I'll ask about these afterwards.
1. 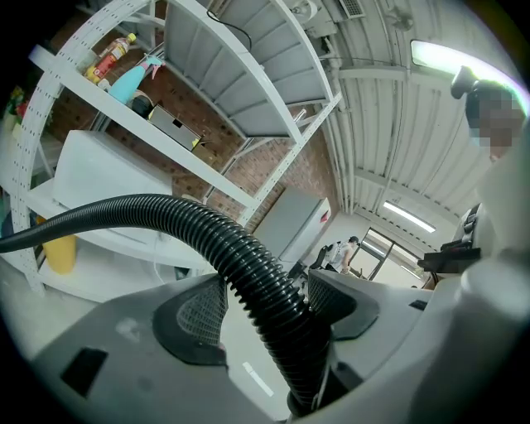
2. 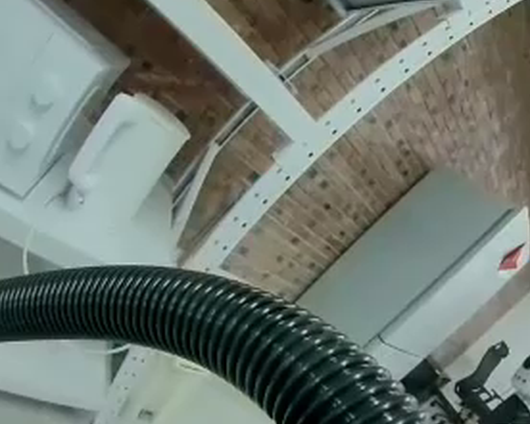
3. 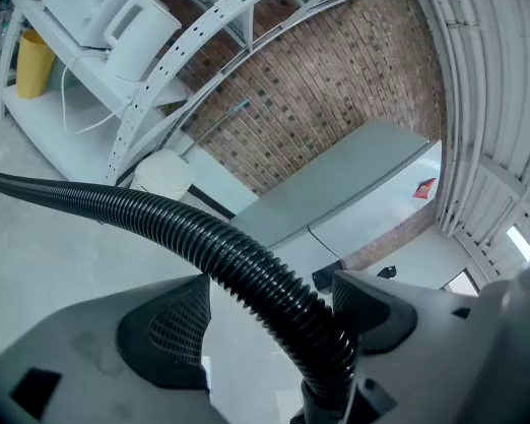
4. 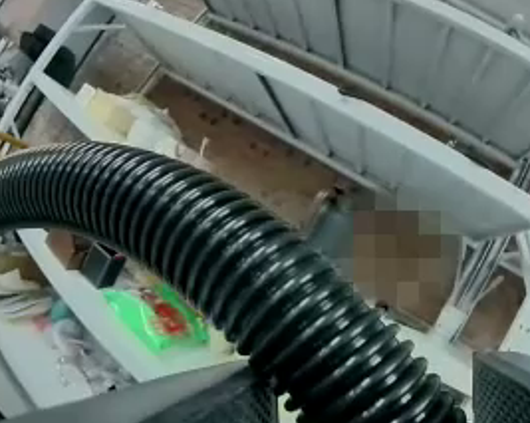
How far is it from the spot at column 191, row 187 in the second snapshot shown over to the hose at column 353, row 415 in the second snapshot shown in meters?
1.0 m.

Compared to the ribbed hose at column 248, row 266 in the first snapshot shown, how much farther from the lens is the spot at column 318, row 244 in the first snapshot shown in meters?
4.0 m.

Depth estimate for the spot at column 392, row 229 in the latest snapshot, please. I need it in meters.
1.2 m.

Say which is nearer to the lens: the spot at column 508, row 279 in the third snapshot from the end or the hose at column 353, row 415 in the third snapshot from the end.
The hose at column 353, row 415 in the third snapshot from the end.

